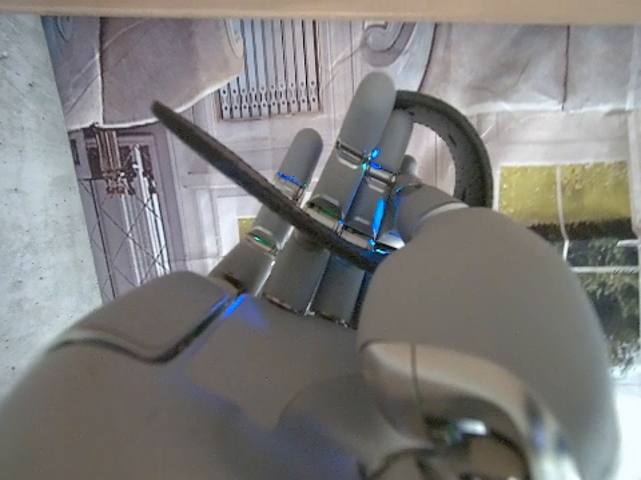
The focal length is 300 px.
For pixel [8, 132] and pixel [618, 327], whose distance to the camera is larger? Pixel [8, 132]
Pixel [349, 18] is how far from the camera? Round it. Approximately 35 centimeters
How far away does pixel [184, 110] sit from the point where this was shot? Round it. Approximately 41 centimeters
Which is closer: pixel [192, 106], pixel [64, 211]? Pixel [192, 106]
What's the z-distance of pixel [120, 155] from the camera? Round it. Approximately 41 centimeters
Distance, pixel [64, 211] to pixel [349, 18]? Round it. Approximately 52 centimeters
